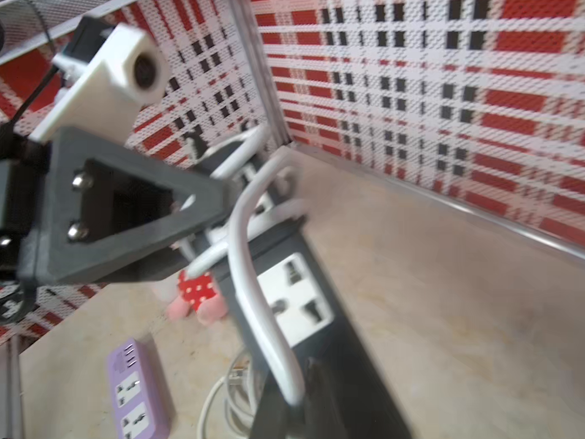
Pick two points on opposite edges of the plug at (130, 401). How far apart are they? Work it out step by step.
True span ~ 6.4 cm
Edge pixels: (113, 404), (160, 396)
Span in the image = sqrt((160 - 113)**2 + (404 - 396)**2) = 48 px
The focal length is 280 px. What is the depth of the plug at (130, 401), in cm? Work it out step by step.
Depth = focal length * true span / span in the image = 280 * 6.4 / 48 = 37.3 cm
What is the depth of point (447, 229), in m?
0.476
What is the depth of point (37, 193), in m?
0.126
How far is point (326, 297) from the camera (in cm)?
13.1
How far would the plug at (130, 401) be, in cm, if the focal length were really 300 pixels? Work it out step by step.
Depth = focal length * true span / span in the image = 300 * 6.4 / 48 = 40.0 cm
